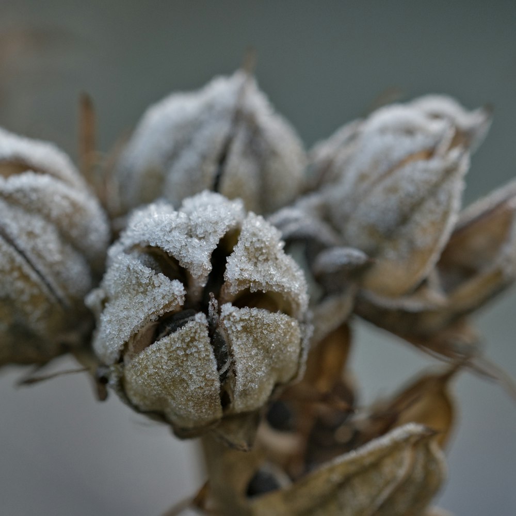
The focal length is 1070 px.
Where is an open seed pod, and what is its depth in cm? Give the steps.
Location: (200, 315)
Edge pixels: (188, 199), (223, 437)
Apparent span = √((223 - 188)² + (437 - 199)²) = 241 px
Physical span ≈ 2.0 cm
Depth = focal length · physical span / apparent span = 1070 · 2.0 / 241 = 8.9 cm
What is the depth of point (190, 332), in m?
0.09
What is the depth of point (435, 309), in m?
0.11
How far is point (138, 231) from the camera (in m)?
0.09
